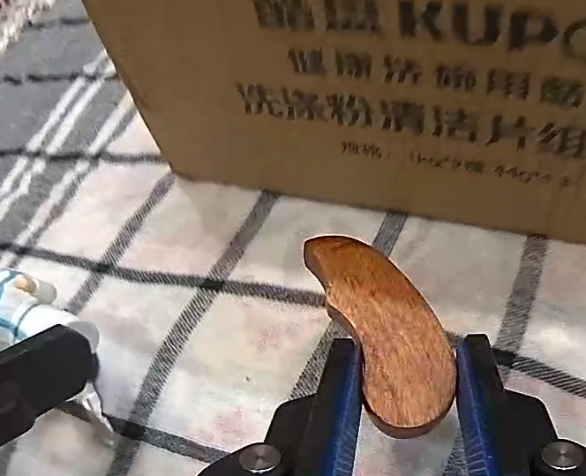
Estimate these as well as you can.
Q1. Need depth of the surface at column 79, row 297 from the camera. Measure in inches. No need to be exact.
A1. roughly 8 in

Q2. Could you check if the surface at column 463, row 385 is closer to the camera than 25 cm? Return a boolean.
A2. true

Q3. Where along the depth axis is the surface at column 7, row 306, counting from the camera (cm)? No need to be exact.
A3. roughly 14 cm

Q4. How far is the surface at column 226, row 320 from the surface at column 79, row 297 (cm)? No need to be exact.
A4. roughly 7 cm

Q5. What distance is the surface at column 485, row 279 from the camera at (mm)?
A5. roughly 173 mm

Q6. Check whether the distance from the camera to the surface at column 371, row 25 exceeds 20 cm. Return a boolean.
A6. false

